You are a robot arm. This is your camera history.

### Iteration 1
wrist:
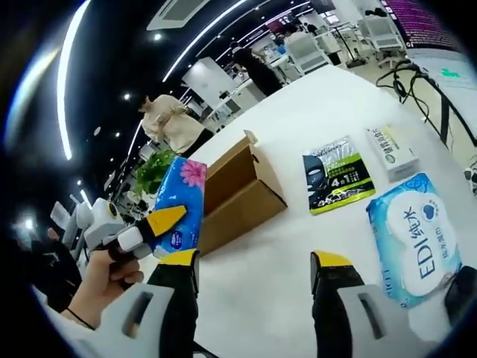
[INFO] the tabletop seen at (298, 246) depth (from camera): 230 mm

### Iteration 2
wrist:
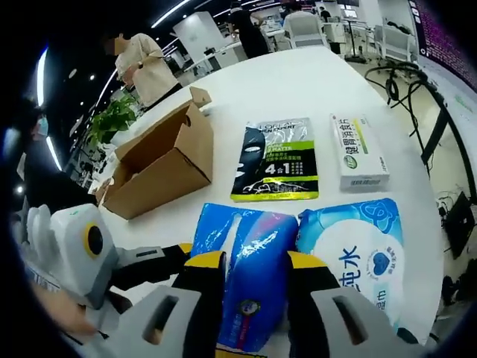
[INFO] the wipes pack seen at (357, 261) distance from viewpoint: 77 mm
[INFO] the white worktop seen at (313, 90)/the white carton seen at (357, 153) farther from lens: the white worktop

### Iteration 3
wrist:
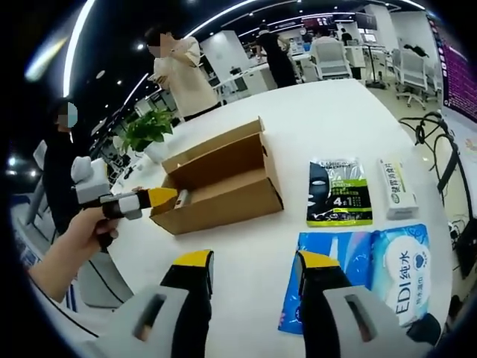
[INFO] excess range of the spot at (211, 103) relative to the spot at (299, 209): 880 mm
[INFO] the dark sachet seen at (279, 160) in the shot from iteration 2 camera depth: 221 mm
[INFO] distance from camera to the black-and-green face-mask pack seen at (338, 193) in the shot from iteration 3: 254 mm
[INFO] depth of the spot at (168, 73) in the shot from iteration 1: 3138 mm
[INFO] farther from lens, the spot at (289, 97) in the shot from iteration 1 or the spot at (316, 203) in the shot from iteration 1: the spot at (289, 97) in the shot from iteration 1
